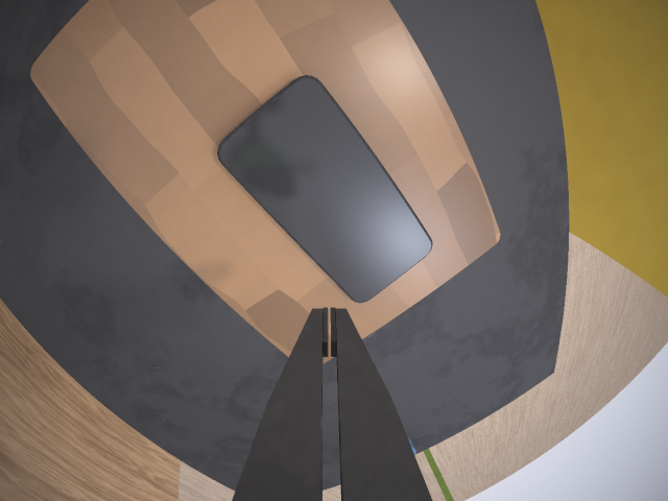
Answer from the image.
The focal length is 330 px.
Prompt: What left/right and up/down correction puts the phone located at column 326, row 189 dead ahead of the jaws?
Response: To aim the arm at the phone located at column 326, row 189, jog it 0.1 inches to the left and 1.0 inches up.

Prompt: Alignment to the point at column 106, row 78, two components please: lateral and vertical.
Response: Relative to where the gripper currently aims, the point at column 106, row 78 lies 5.2 inches to the left and 4.3 inches up.

Prompt: Report the distance the phone located at column 326, row 189 lies ahead of the fingertips along the gripper's heading.
Response: Looking down the gripper's axis, the fingertips are behind the phone located at column 326, row 189 by 3.5 inches.

